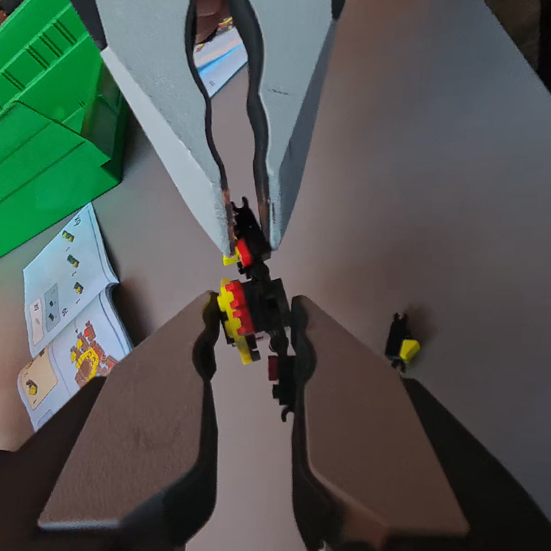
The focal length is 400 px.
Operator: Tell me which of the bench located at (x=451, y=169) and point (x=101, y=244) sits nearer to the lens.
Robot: bench located at (x=451, y=169)
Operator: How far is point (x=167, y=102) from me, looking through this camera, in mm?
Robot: 116
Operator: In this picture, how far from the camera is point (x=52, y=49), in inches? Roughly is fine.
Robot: 19
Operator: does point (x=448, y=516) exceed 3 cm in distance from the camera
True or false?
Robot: true
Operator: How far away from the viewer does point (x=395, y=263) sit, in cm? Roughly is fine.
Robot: 21
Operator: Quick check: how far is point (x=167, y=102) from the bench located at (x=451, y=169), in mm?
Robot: 157
